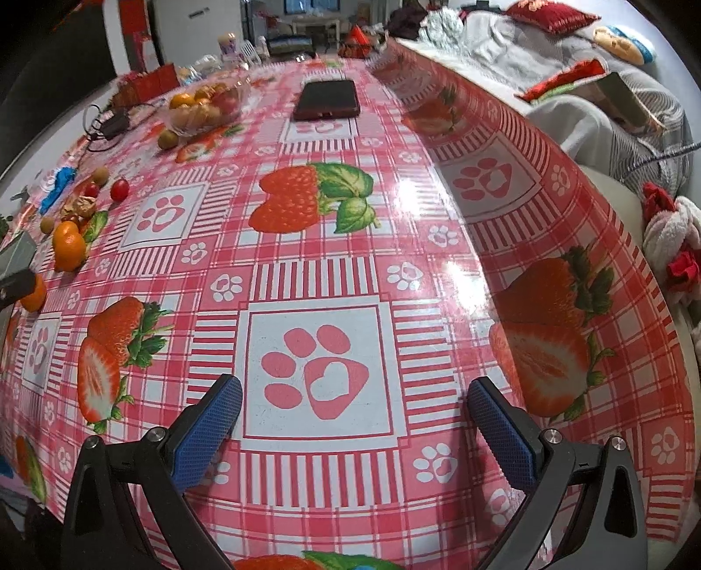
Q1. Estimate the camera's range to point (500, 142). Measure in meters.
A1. 0.157 m

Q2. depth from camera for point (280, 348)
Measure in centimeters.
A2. 12.1 cm

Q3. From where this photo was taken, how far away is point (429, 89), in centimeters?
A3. 25.1 cm

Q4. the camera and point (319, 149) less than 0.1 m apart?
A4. No

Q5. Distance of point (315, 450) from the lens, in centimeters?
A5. 9.8 cm

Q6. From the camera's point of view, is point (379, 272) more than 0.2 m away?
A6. No

